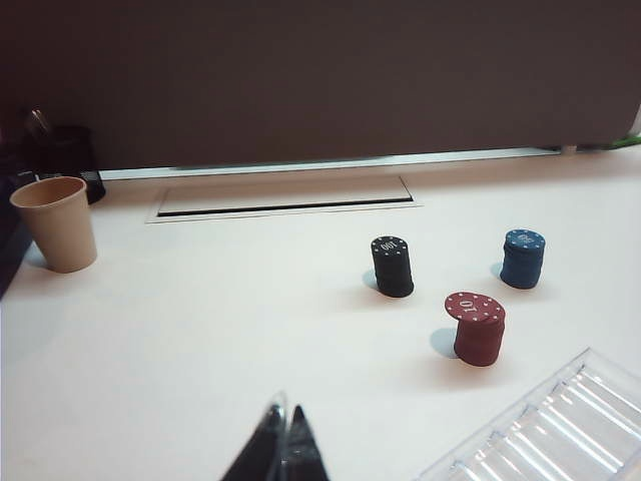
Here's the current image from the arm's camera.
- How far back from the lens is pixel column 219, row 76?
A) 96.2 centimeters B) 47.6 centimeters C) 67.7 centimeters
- C
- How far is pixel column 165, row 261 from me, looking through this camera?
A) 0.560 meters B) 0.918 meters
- A
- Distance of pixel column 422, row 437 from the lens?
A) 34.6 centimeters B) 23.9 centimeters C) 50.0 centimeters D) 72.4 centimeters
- A
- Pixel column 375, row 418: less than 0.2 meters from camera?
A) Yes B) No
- B
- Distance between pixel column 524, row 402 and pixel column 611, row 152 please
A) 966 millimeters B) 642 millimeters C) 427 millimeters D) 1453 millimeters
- B
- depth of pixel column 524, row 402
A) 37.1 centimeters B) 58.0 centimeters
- A
